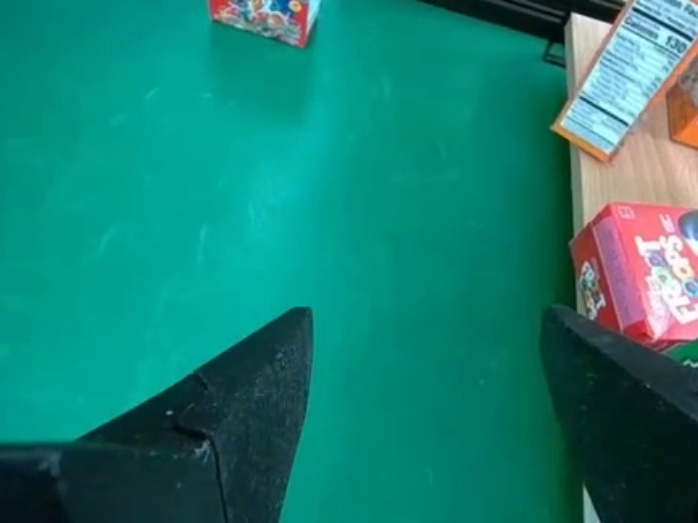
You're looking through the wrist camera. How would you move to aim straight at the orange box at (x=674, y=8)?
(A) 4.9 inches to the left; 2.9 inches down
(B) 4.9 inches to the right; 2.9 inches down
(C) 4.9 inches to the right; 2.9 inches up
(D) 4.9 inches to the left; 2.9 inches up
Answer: (C)
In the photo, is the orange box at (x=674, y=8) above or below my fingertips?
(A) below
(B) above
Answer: (B)
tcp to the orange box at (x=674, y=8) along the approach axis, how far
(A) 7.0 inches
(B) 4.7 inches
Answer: (A)
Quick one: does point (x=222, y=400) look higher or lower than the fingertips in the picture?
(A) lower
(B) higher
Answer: (A)
